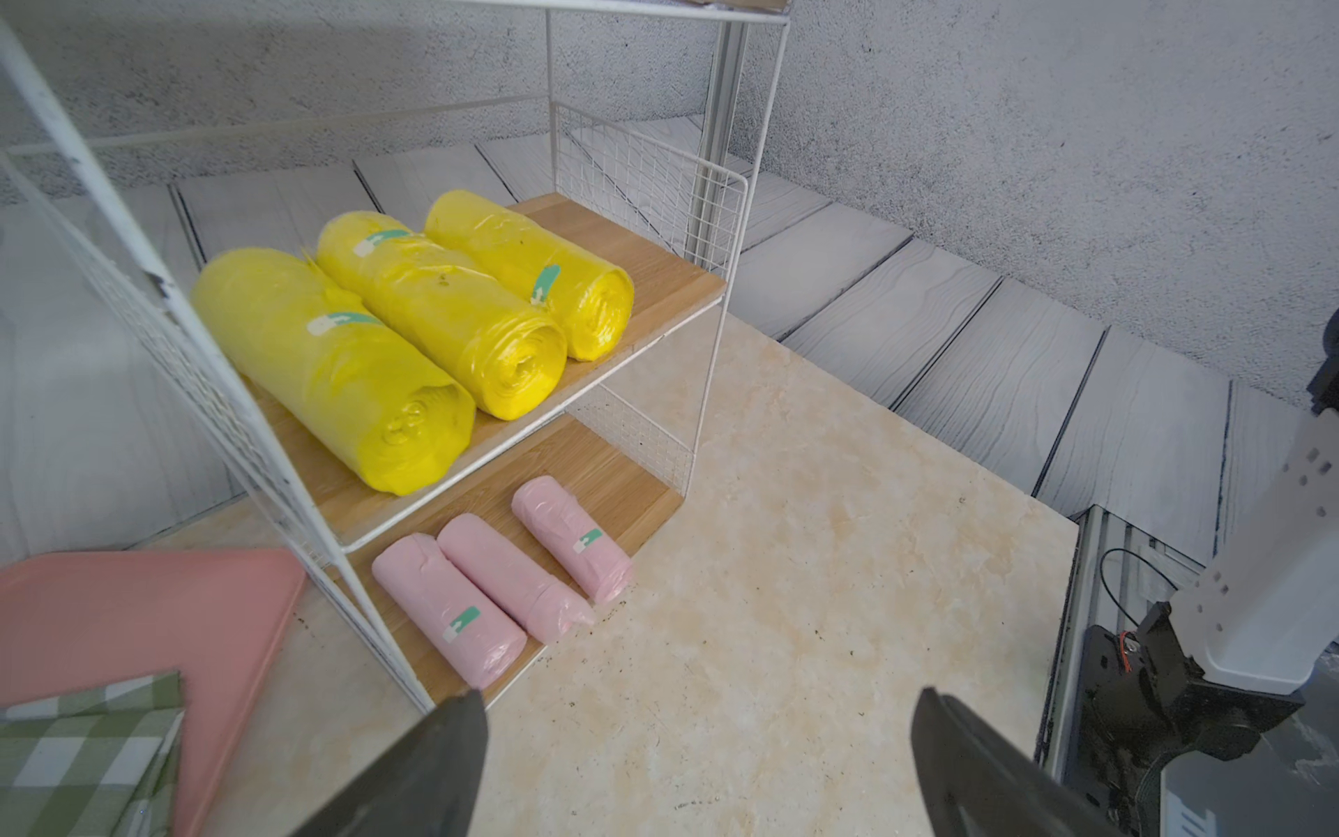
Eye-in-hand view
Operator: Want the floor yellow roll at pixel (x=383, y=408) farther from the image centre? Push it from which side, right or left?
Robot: right
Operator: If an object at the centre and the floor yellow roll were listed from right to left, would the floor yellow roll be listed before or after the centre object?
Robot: after
